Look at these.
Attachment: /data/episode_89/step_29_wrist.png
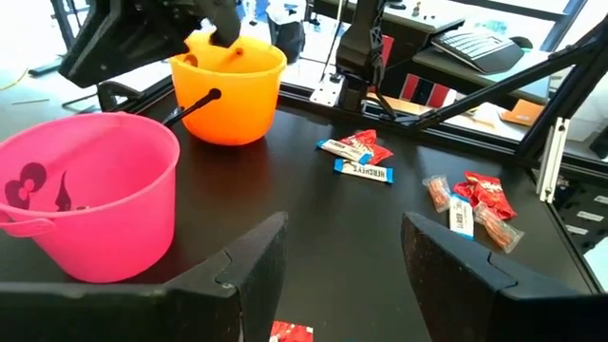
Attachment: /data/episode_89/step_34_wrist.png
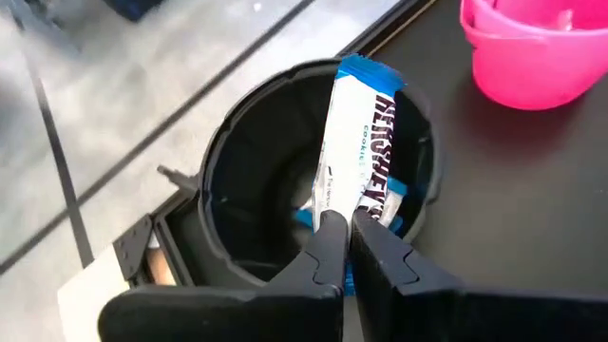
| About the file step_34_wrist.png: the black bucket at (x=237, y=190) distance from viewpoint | 275 mm |
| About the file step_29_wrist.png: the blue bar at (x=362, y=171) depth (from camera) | 494 mm |
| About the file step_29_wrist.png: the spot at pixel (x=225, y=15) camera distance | 210 mm |
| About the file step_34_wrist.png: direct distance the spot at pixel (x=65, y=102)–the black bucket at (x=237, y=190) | 2648 mm |
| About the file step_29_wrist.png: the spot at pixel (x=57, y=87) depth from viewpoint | 2142 mm |
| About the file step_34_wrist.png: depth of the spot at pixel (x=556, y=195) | 276 mm |
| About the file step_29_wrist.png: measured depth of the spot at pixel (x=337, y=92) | 672 mm |
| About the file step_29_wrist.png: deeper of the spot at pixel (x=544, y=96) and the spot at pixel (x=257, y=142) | The spot at pixel (x=544, y=96) |
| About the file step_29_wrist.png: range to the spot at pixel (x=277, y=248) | 87 mm |
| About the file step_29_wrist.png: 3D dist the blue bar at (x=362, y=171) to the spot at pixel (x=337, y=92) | 250 mm |
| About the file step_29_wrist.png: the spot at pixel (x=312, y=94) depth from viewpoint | 674 mm |
